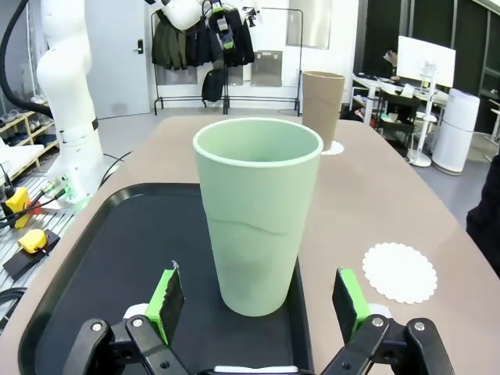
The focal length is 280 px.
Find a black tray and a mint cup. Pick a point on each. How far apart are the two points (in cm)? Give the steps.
Black tray: pixel (150, 226), depth ≈ 35.4 cm
Mint cup: pixel (258, 164), depth ≈ 15.1 cm
Difference in the image plane ≈ 14.6 cm
Depth difference = 35.4 − 15.1 = 20.3 cm
Straight-line distance = √(difference in the image plane² + depth difference²) = √(14.6² + 20.3²) = 25.0 cm
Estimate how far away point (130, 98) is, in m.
3.645
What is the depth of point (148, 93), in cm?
362.7
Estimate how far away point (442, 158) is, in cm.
242.5
